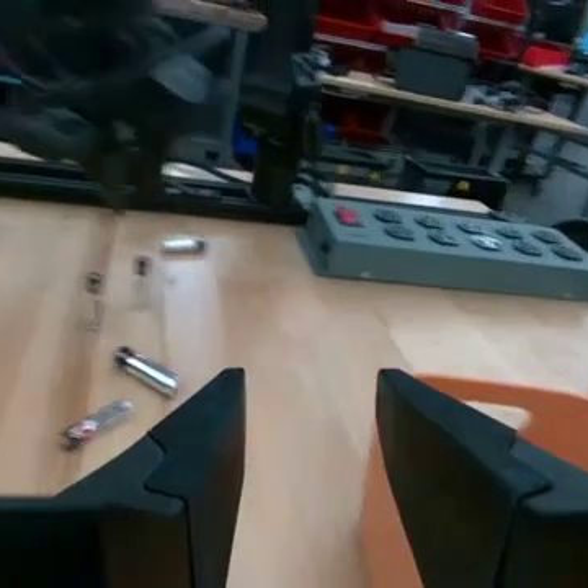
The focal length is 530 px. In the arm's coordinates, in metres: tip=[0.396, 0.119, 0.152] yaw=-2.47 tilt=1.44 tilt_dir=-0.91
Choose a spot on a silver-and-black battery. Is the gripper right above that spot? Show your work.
Silver-and-black battery: at (160, 378)
Spot straight below the gripper: below the picture
Gap right in the picture ≈ -0.056 m
Gap up in the picture ≈ 0.186 m
Picture right, in the arm's axes = (cos(yaw), sin(yaw)) = (cos(-2.47), sin(-2.47)) = (-0.783, -0.622)
Picture up, in the arm's axes = (-sin(yaw), cos(yaw)) = (0.622, -0.783)
Move = gap right * picture right + gap up * picture up = -0.056 * (-0.783, -0.622) + 0.186 * (0.622, -0.783) = (0.160, -0.111) m
Target = tip + move = (0.396, 0.119) + (0.160, -0.111) = (0.556, 0.008) m
Distance to move = sqrt(0.160^2 + (-0.111)^2) = 0.195 m
Lined up (within 0.02 m)? 0.195 >= 0.02, so no
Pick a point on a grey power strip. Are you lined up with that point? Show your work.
Grey power strip: at (374, 242)
Spot straight below the gripper: below the picture
Gap right in the picture ≈ 0.114 m
Gap up in the picture ≈ 0.387 m
Picture right, in the arm's axes = (cos(yaw), sin(yaw)) = (cos(-2.47), sin(-2.47)) = (-0.783, -0.622)
Picture up, in the arm's axes = (-sin(yaw), cos(yaw)) = (0.622, -0.783)
Move = gap right * picture right + gap up * picture up = 0.114 * (-0.783, -0.622) + 0.387 * (0.622, -0.783) = (0.151, -0.374) m
Target = tip + move = (0.396, 0.119) + (0.151, -0.374) = (0.547, -0.255) m
Distance to move = sqrt(0.151^2 + (-0.374)^2) = 0.403 m
Lined up (within 0.02 m)? 0.403 >= 0.02, so no
